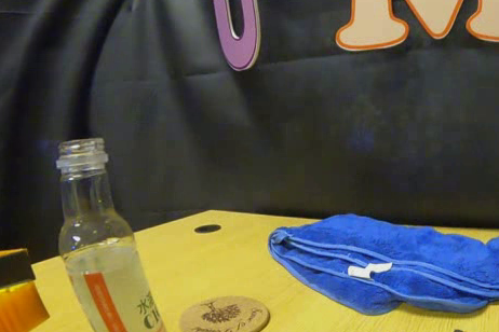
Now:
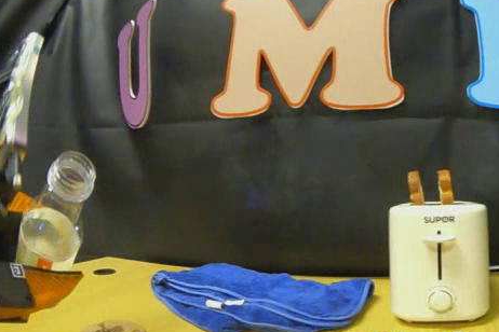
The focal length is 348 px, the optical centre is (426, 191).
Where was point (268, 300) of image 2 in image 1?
[422, 263]
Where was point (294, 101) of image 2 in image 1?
[436, 31]
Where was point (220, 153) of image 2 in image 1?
[347, 90]
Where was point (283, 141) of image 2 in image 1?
[424, 75]
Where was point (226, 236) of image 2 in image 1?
[354, 185]
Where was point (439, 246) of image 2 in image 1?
out of view
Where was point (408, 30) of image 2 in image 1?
out of view
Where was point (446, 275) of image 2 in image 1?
out of view
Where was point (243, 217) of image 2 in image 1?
[377, 163]
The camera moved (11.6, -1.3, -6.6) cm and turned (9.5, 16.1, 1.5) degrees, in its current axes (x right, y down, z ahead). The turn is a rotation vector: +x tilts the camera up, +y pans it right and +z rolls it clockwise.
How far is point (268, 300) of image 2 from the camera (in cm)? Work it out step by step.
Same point in image 1: (422, 263)
Lens distortion: too large to triangulate
Depth by eye ≈ 45.6 cm
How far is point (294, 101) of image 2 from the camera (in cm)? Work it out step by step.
Same point in image 1: (436, 31)
Lens distortion: too large to triangulate
Depth by eye ≈ 64.2 cm
